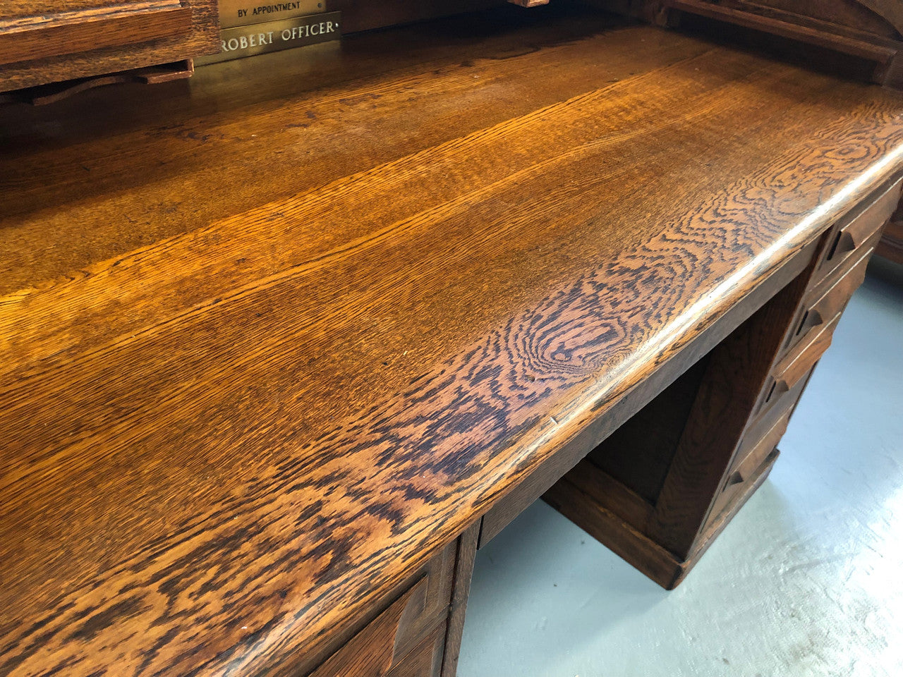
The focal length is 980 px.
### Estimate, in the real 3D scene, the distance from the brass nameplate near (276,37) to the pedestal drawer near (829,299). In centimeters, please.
93.6 centimeters

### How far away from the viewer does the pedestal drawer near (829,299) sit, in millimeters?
1538 millimeters

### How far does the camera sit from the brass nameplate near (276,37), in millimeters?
1432 millimeters

